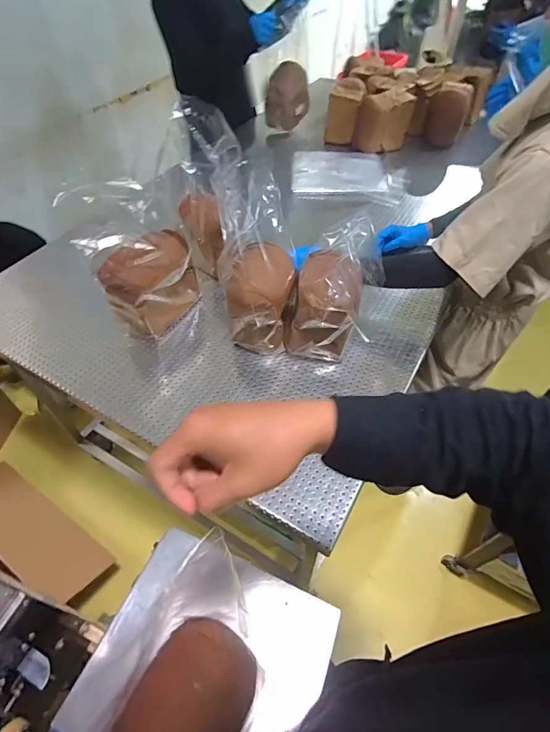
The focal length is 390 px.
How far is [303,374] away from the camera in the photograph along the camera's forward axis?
2.738 ft

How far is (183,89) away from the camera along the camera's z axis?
1.546 metres

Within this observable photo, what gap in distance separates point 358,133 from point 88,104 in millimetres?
1198

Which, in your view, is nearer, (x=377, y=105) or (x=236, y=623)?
(x=236, y=623)

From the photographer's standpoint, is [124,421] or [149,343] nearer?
[124,421]

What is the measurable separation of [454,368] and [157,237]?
0.828 m

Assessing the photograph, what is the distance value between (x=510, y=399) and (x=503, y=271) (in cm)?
58.2

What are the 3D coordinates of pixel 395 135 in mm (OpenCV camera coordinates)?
(436, -838, 1433)

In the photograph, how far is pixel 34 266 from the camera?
1.276m

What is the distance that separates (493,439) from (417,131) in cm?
158.1

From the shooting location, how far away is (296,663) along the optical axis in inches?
22.48

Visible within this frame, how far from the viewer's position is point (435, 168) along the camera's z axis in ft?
4.770

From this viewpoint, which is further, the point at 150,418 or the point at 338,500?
the point at 150,418

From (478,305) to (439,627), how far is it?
3.285ft

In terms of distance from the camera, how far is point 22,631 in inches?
21.75

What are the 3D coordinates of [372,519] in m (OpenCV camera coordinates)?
(0.351, 0.553, 1.415)

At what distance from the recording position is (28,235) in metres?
1.506

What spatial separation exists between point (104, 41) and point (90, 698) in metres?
2.253

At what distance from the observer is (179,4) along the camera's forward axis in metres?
1.354

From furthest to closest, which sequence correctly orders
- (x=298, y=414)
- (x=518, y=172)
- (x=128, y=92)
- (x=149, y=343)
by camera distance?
(x=128, y=92) → (x=149, y=343) → (x=518, y=172) → (x=298, y=414)

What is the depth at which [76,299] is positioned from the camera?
1.403 meters

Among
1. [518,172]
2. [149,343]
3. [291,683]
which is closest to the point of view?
[291,683]

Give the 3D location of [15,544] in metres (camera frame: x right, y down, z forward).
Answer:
(-0.806, 0.553, 1.224)
